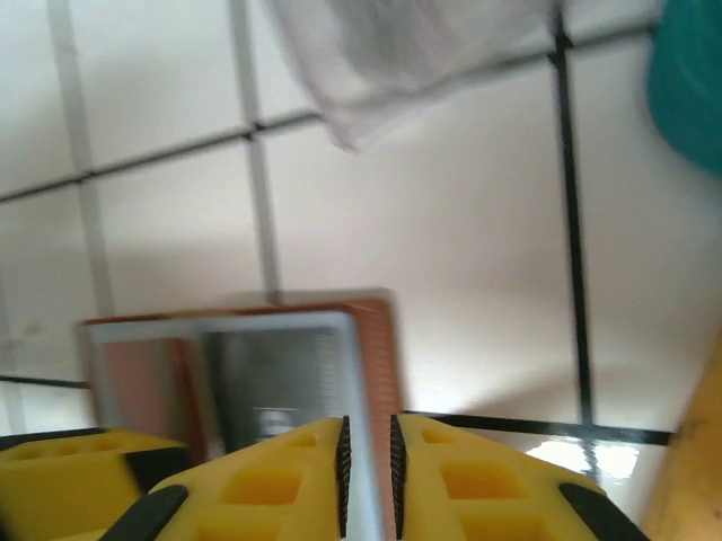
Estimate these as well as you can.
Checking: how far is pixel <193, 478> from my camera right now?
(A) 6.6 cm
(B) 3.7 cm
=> A
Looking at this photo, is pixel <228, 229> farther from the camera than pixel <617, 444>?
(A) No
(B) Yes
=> B
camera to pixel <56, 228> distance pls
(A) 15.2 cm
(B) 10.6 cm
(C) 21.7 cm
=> C
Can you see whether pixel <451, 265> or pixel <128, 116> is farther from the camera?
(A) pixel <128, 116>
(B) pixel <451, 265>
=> A
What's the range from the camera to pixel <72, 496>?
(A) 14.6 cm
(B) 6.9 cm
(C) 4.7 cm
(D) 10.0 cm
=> A
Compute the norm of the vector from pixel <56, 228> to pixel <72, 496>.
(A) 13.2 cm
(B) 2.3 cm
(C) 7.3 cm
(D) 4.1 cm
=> A
